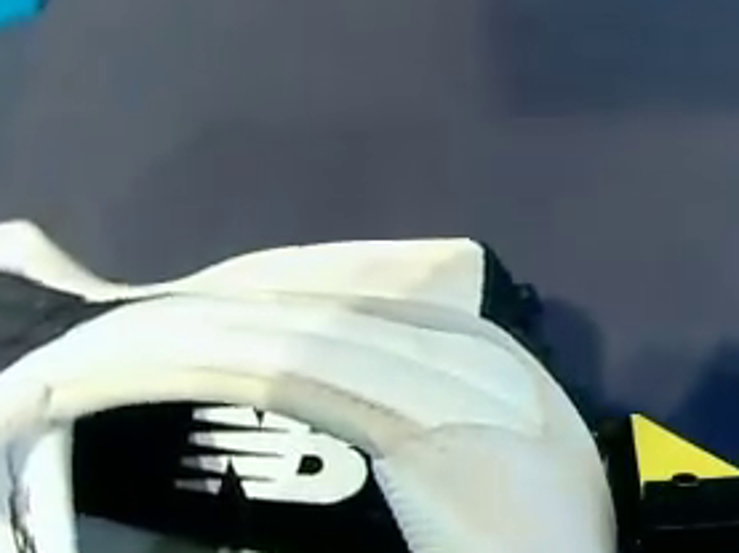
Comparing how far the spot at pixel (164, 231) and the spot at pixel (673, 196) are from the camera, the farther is the spot at pixel (164, 231).
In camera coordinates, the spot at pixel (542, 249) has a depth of 0.307 m.
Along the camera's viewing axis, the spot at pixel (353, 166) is 0.333 m out.
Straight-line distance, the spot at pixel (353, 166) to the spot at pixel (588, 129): 0.144 m.
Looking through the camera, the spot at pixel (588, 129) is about 0.311 m away.
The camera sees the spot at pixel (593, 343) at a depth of 0.295 m.
